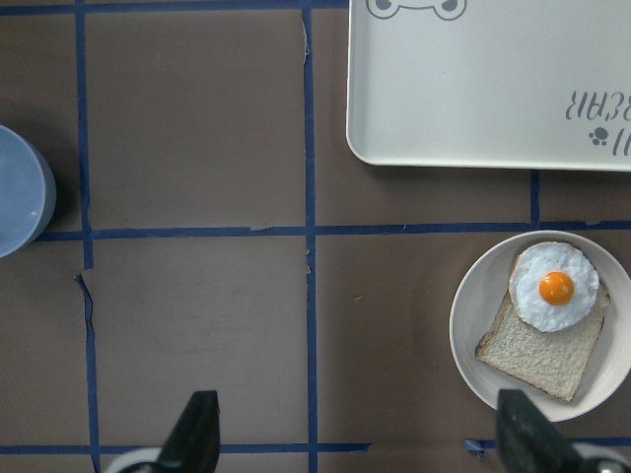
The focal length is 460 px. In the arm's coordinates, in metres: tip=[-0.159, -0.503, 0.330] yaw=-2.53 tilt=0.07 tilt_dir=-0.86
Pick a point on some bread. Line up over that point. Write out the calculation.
Bread: at (548, 360)
Where the gripper would land: (332, 279)
Gap right in the picture ~ 0.227 m
Gap up in the picture ~ -0.084 m
Picture right, in the arm's axes = (cos(yaw), sin(yaw)) = (cos(-2.53), sin(-2.53)) = (-0.819, -0.574)
Picture up, in the arm's axes = (-sin(yaw), cos(yaw)) = (0.574, -0.819)
Move = gap right * picture right + gap up * picture up = 0.227 * (-0.819, -0.574) + (-0.084) * (0.574, -0.819) = (-0.234, -0.062) m
Target = tip + move = (-0.159, -0.503) + (-0.234, -0.062) = (-0.393, -0.565) m
Distance to move = sqrt((-0.234)**2 + (-0.062)**2) = 0.242 m
Already lined up (within 0.02 m)? 0.242 >= 0.02, so no
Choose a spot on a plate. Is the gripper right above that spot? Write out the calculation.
Plate: at (480, 291)
Where the gripper would land: (332, 279)
Gap right in the picture ~ 0.159 m
Gap up in the picture ~ -0.013 m
Picture right, in the arm's axes = (cos(yaw), sin(yaw)) = (cos(-2.53), sin(-2.53)) = (-0.819, -0.574)
Picture up, in the arm's axes = (-sin(yaw), cos(yaw)) = (0.574, -0.819)
Move = gap right * picture right + gap up * picture up = 0.159 * (-0.819, -0.574) + (-0.013) * (0.574, -0.819) = (-0.138, -0.081) m
Target = tip + move = (-0.159, -0.503) + (-0.138, -0.081) = (-0.297, -0.584) m
Distance to move = sqrt((-0.138)**2 + (-0.081)**2) = 0.160 m
Lined up (within 0.02 m)? 0.160 >= 0.02, so no
